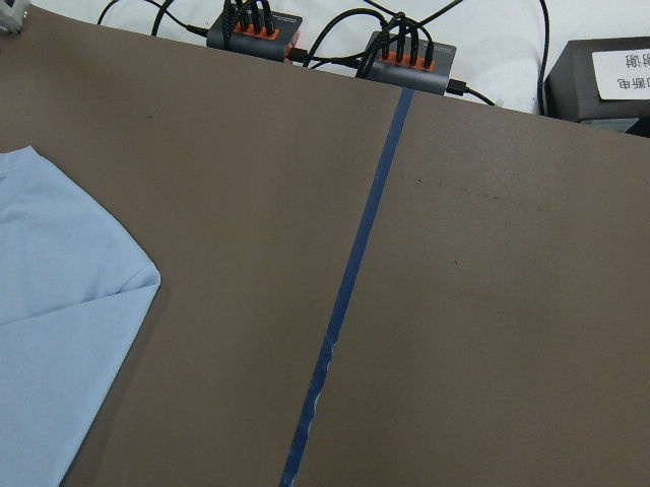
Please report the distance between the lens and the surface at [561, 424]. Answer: 13.0 inches
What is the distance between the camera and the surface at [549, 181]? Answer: 14.6 inches
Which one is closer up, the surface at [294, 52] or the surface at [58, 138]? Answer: the surface at [58, 138]
